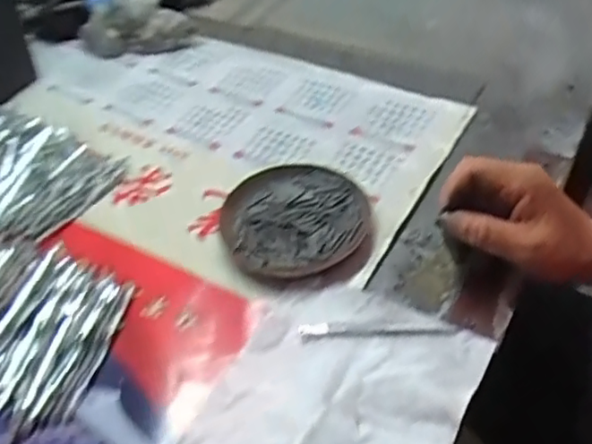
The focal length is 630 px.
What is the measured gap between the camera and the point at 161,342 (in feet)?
1.458

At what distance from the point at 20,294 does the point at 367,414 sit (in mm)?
261

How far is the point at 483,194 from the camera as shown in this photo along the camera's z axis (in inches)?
16.40

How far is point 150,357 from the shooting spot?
17.31 inches

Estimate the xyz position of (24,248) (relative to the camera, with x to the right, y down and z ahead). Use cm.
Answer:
(-21.2, 2.1, 49.0)

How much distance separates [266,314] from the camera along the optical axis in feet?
1.476

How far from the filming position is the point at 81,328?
1.447 feet

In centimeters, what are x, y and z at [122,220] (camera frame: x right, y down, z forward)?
(-14.8, -0.1, 53.6)

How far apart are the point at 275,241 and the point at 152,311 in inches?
4.11

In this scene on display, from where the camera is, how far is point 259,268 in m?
0.464

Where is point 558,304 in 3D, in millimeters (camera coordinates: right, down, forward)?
(227, 72, 543)

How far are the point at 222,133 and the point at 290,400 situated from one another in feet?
0.941

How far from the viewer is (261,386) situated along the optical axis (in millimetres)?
403

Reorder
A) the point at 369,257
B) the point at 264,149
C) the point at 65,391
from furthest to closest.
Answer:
the point at 264,149, the point at 369,257, the point at 65,391

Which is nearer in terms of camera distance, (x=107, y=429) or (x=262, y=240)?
(x=107, y=429)

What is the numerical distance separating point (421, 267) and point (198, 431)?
19.5cm

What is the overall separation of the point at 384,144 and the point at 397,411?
25.6 centimetres

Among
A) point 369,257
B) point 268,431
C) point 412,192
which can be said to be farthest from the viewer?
point 412,192

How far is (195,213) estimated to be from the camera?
531mm

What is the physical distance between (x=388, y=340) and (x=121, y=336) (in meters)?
0.187

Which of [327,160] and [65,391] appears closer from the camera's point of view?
[65,391]

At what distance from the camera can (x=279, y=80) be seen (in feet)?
2.105
